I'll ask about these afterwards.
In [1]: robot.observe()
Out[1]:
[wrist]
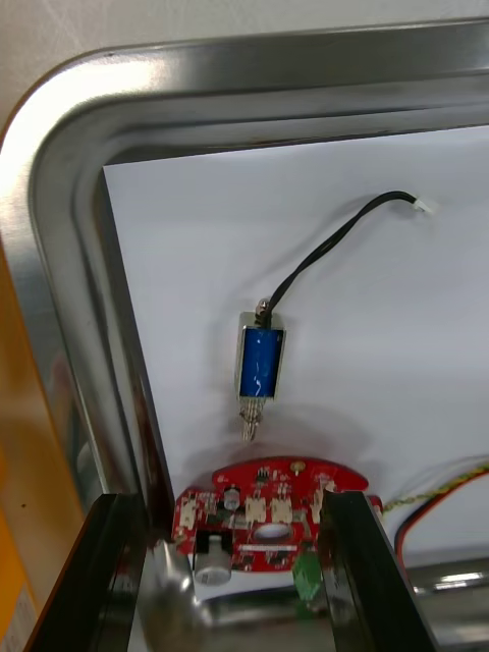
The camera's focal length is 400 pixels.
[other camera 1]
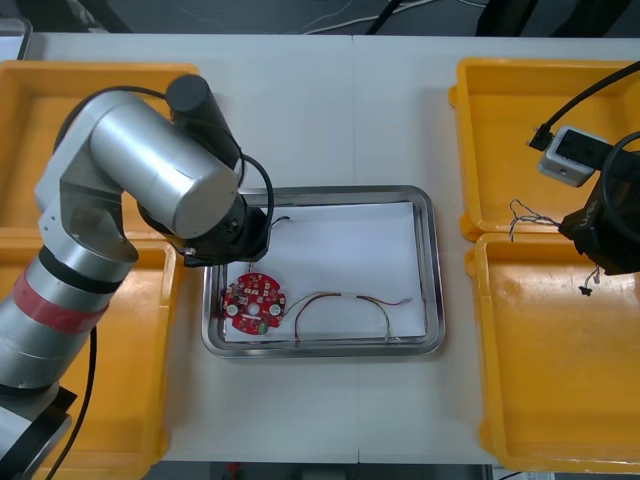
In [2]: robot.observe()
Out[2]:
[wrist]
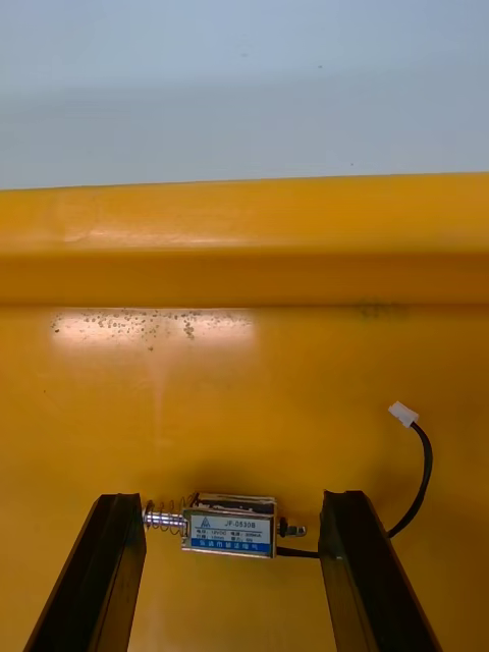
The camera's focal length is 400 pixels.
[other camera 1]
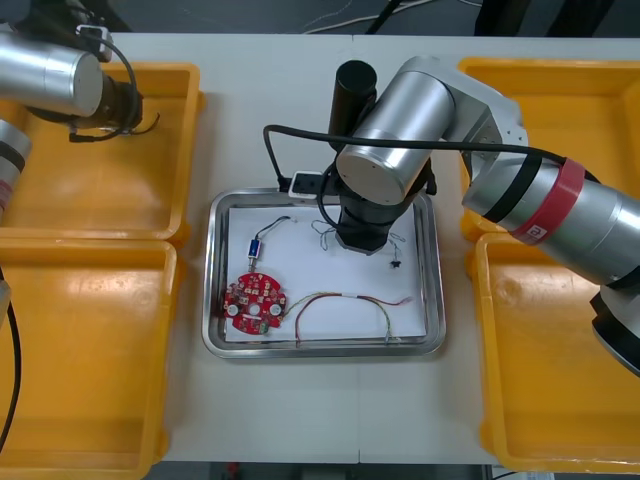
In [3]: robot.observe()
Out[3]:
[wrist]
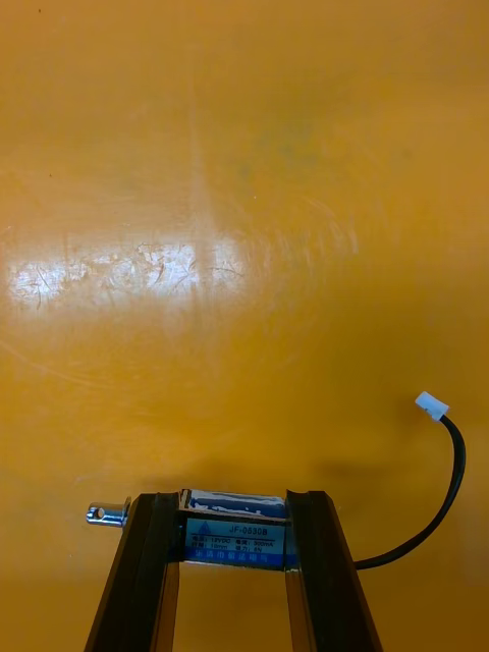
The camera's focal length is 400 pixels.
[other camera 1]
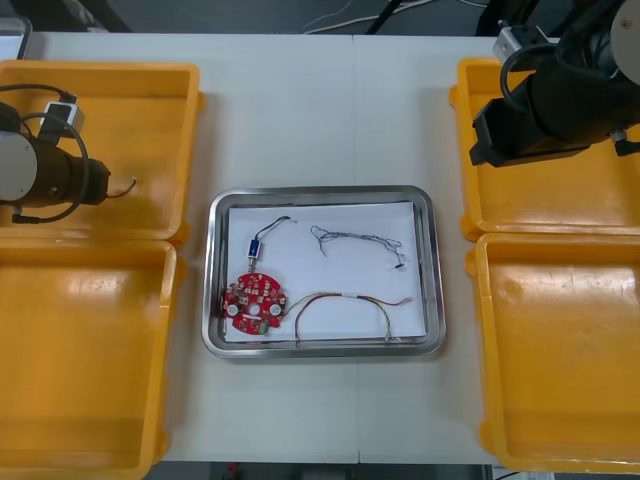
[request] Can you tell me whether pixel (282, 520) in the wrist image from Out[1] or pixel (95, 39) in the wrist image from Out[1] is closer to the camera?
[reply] Pixel (95, 39) in the wrist image from Out[1]
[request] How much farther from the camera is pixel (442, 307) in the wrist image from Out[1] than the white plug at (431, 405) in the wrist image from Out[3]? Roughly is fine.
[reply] 32 mm
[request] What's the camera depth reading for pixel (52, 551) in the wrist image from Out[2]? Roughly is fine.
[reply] 147 mm
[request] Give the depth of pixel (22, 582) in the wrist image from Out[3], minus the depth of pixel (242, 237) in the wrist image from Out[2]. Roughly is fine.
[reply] 53 mm
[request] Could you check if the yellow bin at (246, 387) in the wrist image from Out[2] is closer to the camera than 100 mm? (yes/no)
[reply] No
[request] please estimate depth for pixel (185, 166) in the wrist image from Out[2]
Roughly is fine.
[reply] 158 mm
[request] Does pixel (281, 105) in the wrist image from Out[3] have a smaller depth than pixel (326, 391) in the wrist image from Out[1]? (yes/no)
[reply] Yes
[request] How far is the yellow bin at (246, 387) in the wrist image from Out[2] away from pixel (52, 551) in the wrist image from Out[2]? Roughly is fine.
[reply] 95 mm
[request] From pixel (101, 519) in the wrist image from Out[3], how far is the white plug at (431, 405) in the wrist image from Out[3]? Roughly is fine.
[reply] 110 mm
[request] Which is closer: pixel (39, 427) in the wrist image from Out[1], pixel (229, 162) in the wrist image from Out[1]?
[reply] Pixel (229, 162) in the wrist image from Out[1]
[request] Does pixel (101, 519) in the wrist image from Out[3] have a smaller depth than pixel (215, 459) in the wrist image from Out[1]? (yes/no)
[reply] Yes
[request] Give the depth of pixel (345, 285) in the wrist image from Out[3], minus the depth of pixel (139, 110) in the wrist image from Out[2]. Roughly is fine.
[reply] -41 mm
